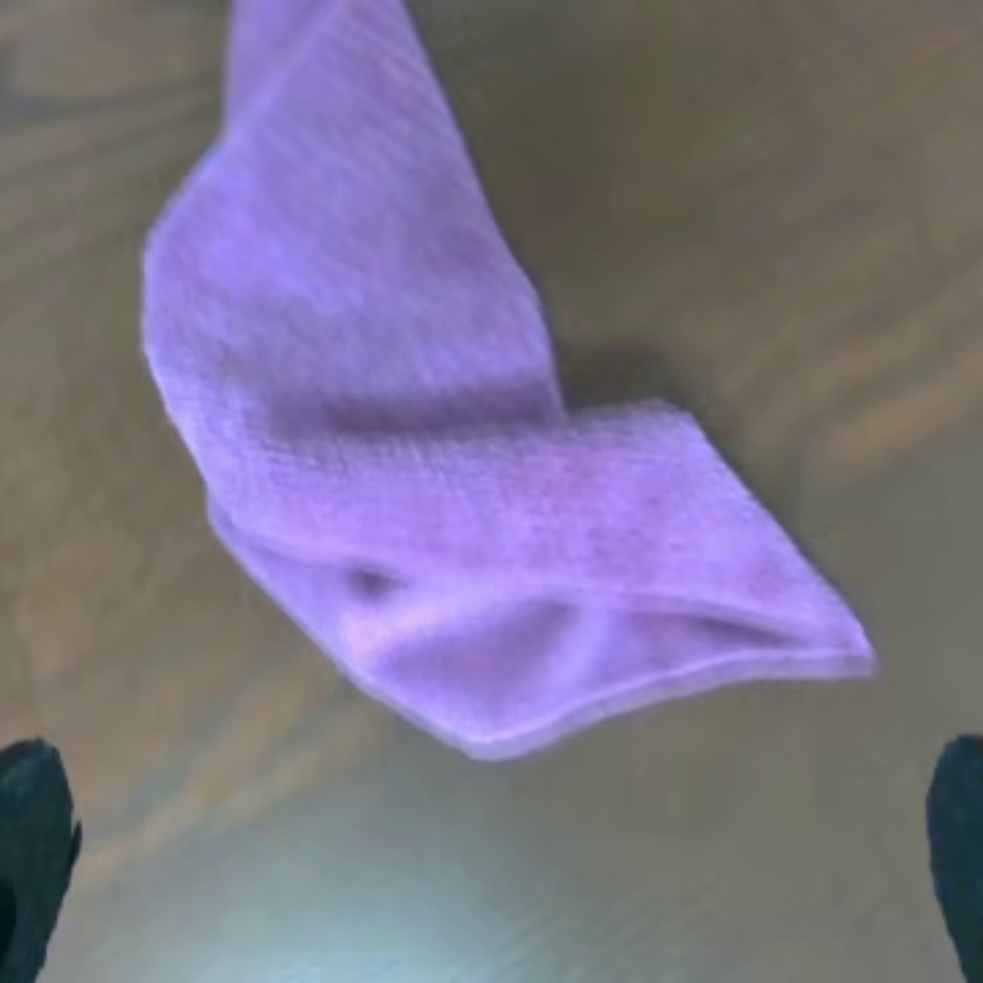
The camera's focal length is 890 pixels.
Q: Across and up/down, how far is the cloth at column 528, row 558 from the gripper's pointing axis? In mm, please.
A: right: 11 mm, then down: 57 mm
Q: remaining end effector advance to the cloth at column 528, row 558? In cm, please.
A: 15.9 cm
